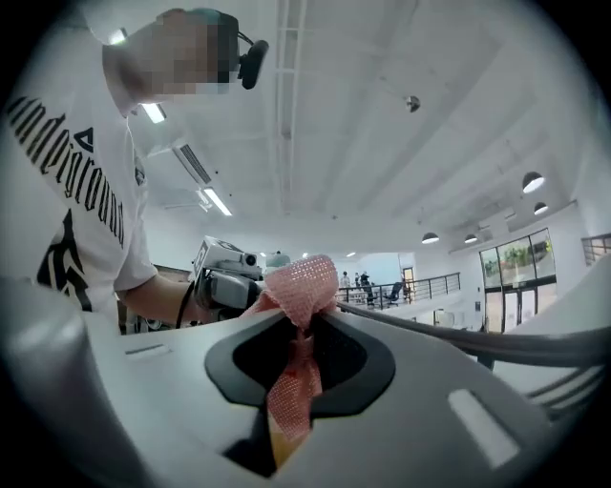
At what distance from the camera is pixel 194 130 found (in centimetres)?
173.2

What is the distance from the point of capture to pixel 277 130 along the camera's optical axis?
194.5cm

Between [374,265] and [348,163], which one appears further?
[374,265]

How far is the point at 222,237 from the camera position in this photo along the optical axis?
4478 mm

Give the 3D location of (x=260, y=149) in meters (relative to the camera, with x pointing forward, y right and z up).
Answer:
(2.408, -0.850, 1.691)

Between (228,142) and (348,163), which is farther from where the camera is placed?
(348,163)

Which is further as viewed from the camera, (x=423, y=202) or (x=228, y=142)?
(x=423, y=202)

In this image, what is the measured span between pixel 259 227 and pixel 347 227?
2968 millimetres

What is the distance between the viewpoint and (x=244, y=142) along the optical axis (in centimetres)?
221.5

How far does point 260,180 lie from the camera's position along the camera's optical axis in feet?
10.659

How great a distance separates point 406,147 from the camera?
7.574 feet

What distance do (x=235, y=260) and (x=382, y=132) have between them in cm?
310.9

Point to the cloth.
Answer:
(298,376)

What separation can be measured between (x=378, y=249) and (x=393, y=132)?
379.5 cm

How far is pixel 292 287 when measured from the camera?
0.311 feet

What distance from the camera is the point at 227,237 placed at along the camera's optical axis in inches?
176.96

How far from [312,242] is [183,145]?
13.372ft

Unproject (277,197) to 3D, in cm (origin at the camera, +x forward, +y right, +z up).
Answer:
(377.9, -75.3, 110.5)
